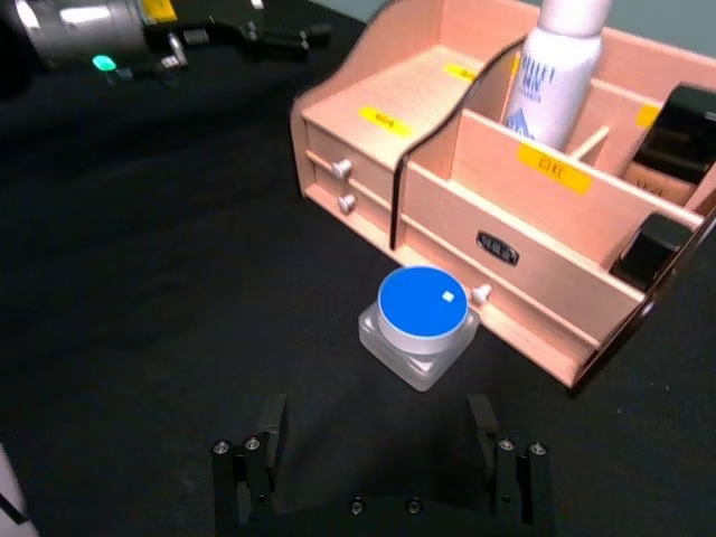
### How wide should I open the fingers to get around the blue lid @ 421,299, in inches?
2.1

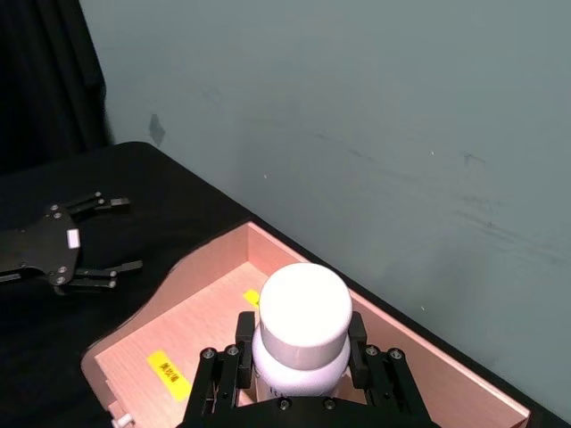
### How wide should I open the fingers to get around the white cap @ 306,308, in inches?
1.3

